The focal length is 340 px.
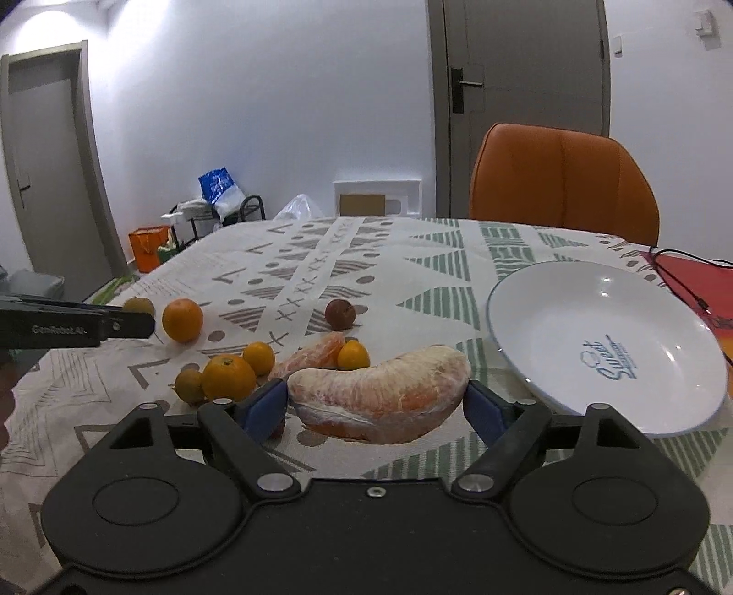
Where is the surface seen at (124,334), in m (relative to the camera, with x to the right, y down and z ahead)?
(-0.154, 0.020, 0.168)

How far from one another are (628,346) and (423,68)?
1595 millimetres

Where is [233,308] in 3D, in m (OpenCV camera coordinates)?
(-0.141, 0.006, 0.318)

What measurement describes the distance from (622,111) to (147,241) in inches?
117.21

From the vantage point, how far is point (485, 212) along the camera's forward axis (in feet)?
2.101

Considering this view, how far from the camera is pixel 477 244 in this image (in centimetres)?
41.7

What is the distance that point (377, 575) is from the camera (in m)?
0.036

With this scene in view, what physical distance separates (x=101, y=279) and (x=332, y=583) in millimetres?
3031

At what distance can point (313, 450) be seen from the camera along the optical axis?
18.7 cm

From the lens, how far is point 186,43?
4.619 ft

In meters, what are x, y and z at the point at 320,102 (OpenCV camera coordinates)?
(-0.290, -1.028, 1.532)

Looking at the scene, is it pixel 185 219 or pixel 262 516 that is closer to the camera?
pixel 262 516

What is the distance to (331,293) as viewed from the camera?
33.4 cm

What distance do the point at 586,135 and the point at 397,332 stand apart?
745mm

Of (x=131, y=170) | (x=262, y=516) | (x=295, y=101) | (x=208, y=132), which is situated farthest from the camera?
(x=131, y=170)

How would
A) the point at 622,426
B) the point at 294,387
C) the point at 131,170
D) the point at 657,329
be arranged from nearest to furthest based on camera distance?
the point at 622,426
the point at 294,387
the point at 657,329
the point at 131,170

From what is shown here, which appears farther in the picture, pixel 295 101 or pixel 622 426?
pixel 295 101

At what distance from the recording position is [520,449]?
6.6 cm

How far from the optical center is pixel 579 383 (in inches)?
8.11

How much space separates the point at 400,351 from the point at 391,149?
5.113 ft

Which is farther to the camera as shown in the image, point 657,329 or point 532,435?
point 657,329

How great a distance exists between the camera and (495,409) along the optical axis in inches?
4.09

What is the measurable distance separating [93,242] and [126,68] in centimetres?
137.4
